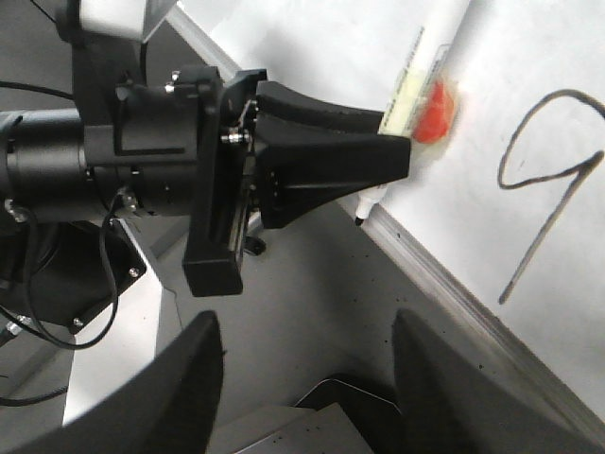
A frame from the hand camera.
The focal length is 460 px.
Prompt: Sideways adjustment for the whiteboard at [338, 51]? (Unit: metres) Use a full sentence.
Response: The side offset from the fingertips to the whiteboard at [338, 51] works out to 0.021 metres to the right.

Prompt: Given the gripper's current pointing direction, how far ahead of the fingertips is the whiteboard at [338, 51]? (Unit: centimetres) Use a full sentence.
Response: Along the gripper's pointing direction, the whiteboard at [338, 51] lies ahead of the fingertips by 18.5 centimetres.

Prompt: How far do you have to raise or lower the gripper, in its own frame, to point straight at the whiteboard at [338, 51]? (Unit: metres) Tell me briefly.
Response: It's 0.066 metres up in the gripper's frame.

